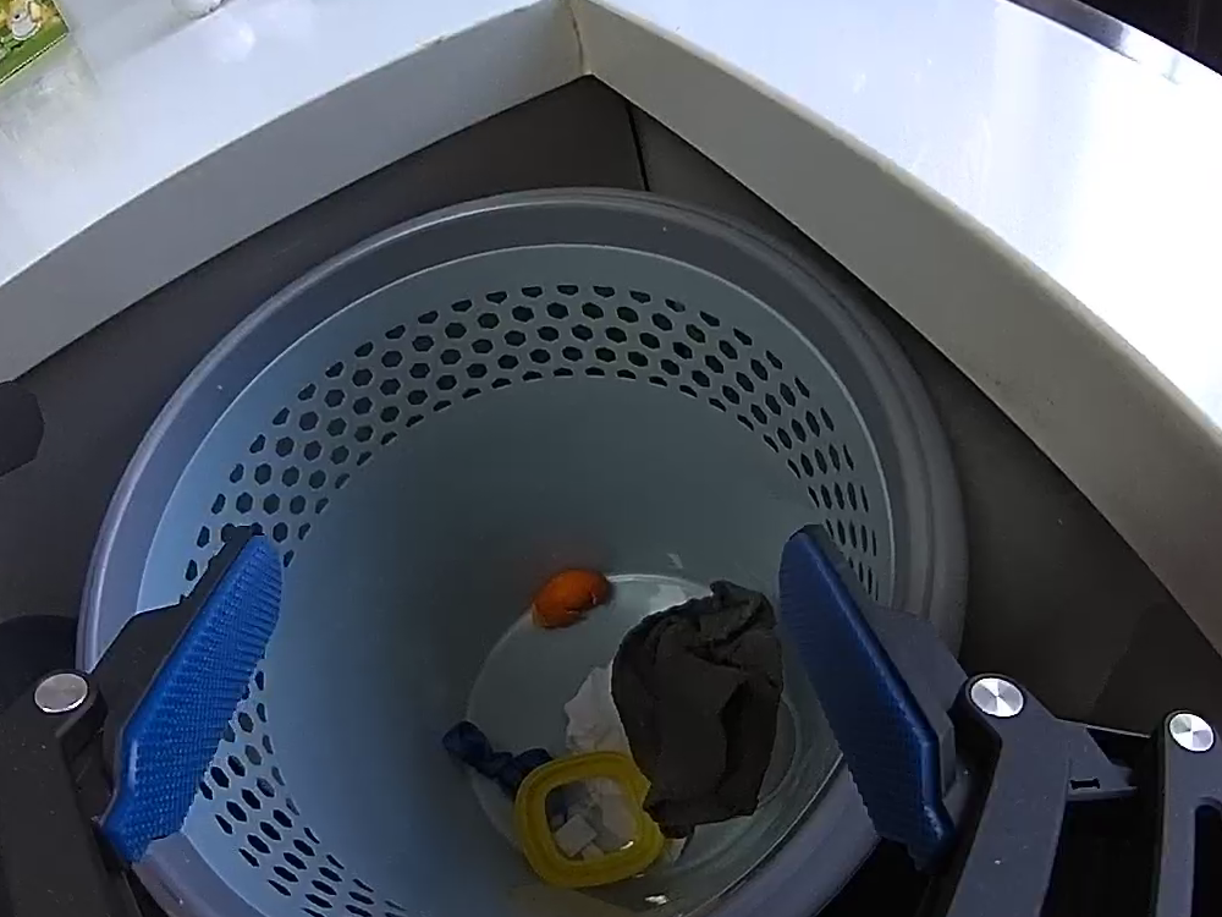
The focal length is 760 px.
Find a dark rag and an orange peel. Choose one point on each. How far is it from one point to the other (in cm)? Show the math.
Dark rag: at (704, 704), depth ~ 25.6 cm
Orange peel: at (570, 594), depth ~ 42.1 cm
Gap in the image plane ~ 4.3 cm
Depth gap = 42.1 - 25.6 = 16.5 cm
Distance = sqrt(gap in the image plane**2 + depth gap**2) = sqrt(4.3**2 + 16.5**2) = 17.1 cm
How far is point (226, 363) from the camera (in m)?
0.269
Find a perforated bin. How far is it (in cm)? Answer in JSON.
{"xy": [527, 307], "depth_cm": 29.9}
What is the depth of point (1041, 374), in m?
0.115
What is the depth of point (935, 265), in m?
0.135
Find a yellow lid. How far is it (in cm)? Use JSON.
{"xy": [588, 834], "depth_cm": 33.5}
